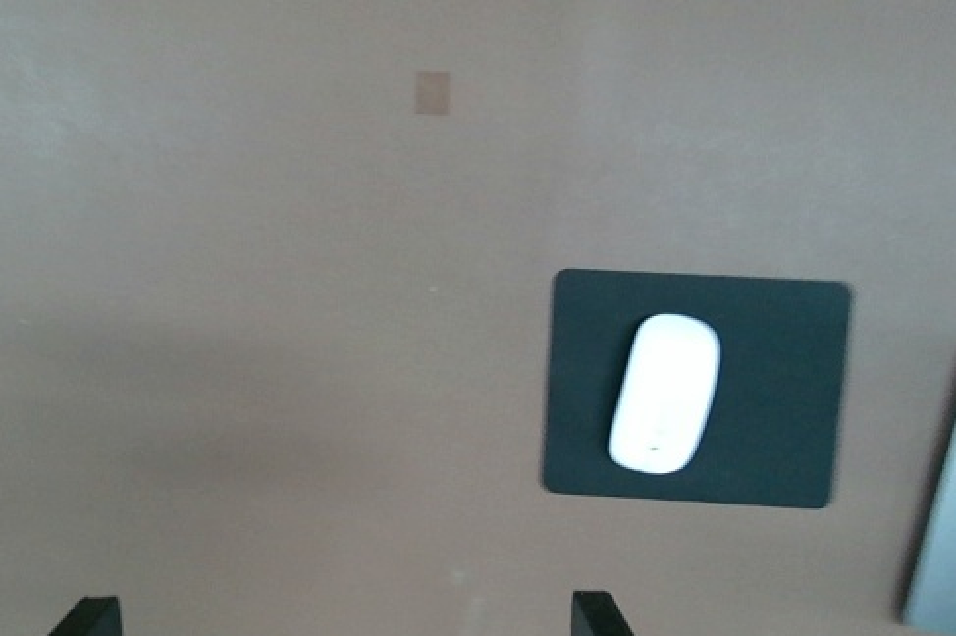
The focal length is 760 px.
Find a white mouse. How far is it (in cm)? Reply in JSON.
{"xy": [674, 360], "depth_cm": 51.9}
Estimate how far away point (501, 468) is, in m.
0.555
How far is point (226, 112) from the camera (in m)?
0.546
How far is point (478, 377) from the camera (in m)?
0.550
